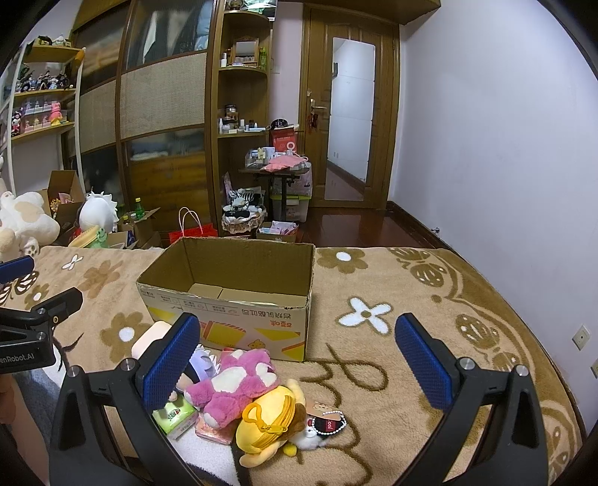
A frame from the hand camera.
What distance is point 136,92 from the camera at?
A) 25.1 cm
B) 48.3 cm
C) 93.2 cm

C) 93.2 cm

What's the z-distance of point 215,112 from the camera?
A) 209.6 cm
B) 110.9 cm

B) 110.9 cm

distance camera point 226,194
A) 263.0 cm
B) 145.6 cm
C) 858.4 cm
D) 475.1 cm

B) 145.6 cm

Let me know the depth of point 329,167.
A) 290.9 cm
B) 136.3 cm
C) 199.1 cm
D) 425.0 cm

C) 199.1 cm

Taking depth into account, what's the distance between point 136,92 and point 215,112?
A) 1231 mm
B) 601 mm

B) 601 mm

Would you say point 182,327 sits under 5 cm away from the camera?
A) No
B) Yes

A) No

